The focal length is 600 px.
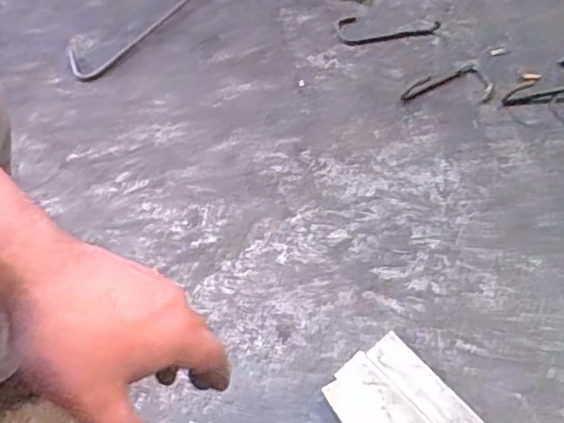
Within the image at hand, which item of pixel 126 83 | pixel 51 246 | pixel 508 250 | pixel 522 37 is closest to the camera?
pixel 51 246

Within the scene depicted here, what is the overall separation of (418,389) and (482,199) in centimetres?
31.2

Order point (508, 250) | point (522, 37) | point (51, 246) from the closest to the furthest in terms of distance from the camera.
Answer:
point (51, 246) → point (508, 250) → point (522, 37)

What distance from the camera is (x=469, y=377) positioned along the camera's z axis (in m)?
0.777

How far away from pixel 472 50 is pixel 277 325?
599 millimetres

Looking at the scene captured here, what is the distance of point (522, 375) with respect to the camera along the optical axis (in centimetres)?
77.9

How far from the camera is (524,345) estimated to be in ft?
2.626

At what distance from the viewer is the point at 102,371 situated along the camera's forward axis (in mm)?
311

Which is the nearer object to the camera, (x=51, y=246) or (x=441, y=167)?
(x=51, y=246)

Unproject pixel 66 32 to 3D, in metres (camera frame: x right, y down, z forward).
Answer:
(-0.362, -0.300, 1.007)

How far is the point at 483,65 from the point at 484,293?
0.410m

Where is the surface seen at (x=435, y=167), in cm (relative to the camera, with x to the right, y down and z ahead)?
(23.6, -6.8, 92.2)

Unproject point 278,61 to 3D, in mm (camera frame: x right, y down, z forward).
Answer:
(-5, -250, 997)

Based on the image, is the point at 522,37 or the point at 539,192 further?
the point at 522,37

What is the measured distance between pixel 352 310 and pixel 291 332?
0.293ft

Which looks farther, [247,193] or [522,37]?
[522,37]

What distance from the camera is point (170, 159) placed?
2.984ft

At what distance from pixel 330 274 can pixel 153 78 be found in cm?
42.6

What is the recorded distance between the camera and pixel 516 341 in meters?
0.803

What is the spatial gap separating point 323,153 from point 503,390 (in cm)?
41.6

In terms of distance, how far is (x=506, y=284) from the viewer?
2.762ft

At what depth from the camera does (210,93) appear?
960 millimetres

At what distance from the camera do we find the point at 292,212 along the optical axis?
87.0 cm
